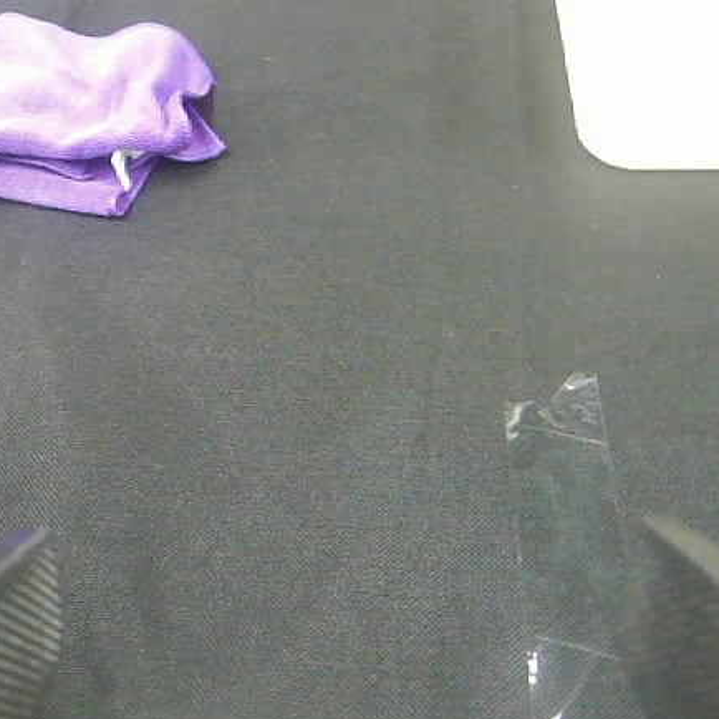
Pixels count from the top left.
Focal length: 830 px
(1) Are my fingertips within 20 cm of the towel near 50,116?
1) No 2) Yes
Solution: 1)
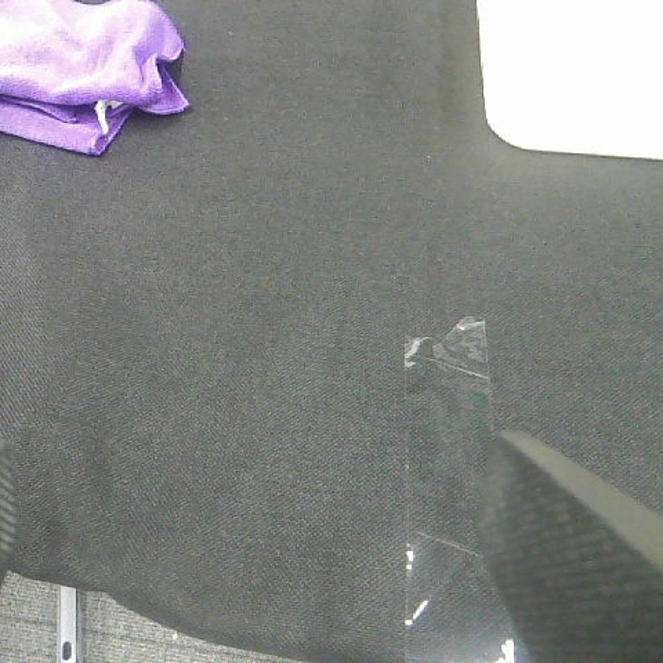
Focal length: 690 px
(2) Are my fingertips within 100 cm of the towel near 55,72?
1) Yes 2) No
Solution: 1)
